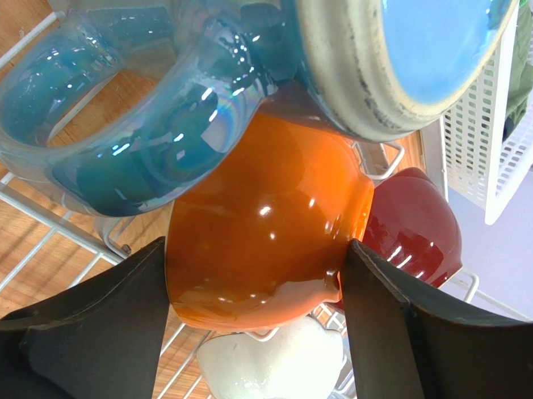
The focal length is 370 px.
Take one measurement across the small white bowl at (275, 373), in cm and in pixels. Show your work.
True span: about 8.9 cm
Opposite edges: (208, 385), (342, 354)
Span in the image = sqrt((342 - 208)^2 + (385 - 354)^2) = 138 px
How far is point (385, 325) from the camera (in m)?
0.09
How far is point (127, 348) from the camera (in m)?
0.10
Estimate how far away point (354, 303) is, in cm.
11.4
